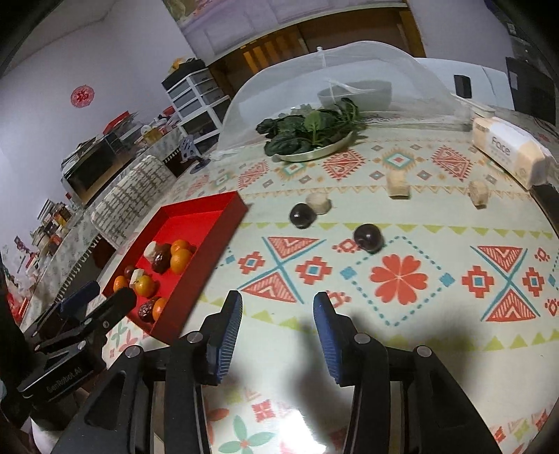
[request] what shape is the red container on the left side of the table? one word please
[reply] rectangular
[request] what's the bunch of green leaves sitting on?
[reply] the green leaves are on a plate.
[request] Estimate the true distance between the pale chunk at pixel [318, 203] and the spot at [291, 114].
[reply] The estimated distance from the spot at [291, 114] to the pale chunk at pixel [318, 203] is 44.7 centimetres.
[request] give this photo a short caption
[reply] robot gripper over a patterned tablecloth
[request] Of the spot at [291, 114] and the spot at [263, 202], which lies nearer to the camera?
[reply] In the depth comparison of the spot at [291, 114] and the spot at [263, 202], the closer one is the spot at [263, 202].
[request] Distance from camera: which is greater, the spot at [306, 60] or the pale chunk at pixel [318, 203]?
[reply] Given the spot at [306, 60] and the pale chunk at pixel [318, 203], the farther one from the lens is the spot at [306, 60].
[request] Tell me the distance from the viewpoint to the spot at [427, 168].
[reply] The distance from the camera to the spot at [427, 168] is 23.9 centimetres.
